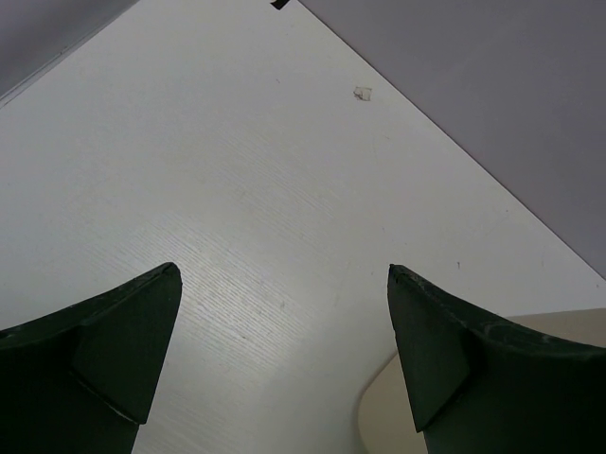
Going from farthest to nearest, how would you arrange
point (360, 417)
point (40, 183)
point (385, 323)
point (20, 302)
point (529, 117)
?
point (529, 117) > point (385, 323) > point (360, 417) > point (40, 183) > point (20, 302)

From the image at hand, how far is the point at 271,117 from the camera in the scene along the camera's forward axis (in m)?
0.44

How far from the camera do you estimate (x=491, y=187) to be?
55.6 centimetres

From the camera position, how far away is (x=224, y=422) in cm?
33.9

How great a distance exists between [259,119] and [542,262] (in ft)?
1.55

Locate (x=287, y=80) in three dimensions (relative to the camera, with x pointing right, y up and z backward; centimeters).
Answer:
(-1.0, 18.5, -45.7)

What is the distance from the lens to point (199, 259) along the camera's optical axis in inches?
14.39

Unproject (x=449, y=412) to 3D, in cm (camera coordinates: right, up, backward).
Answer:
(3.7, -4.4, -8.8)

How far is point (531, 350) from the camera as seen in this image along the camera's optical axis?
63 mm

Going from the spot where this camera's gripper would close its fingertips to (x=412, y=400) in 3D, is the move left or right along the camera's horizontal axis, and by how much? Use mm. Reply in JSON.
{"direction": "right", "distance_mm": 42}

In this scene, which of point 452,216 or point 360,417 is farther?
point 452,216

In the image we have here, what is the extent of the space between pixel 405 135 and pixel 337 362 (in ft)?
1.03

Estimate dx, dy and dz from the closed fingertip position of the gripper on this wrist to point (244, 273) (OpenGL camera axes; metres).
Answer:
(-0.047, -0.027, -0.230)

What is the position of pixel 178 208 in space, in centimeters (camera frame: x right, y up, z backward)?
(-11.7, 2.2, -37.0)

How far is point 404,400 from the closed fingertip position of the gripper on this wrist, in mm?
248

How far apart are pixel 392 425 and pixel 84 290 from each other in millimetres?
296

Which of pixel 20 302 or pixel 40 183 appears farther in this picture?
pixel 40 183

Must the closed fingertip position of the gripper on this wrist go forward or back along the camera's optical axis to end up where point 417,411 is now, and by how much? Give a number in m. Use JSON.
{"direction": "back", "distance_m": 0.038}

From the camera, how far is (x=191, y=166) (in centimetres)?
38.5

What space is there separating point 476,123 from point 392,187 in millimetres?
156

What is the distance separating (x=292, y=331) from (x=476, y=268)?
285 millimetres

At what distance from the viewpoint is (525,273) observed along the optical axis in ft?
1.78

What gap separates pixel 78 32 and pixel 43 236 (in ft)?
0.72

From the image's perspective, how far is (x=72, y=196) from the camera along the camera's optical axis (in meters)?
0.34

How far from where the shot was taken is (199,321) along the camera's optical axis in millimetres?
352

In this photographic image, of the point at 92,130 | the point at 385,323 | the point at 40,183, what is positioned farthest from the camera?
the point at 385,323

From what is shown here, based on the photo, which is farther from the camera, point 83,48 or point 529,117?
point 529,117
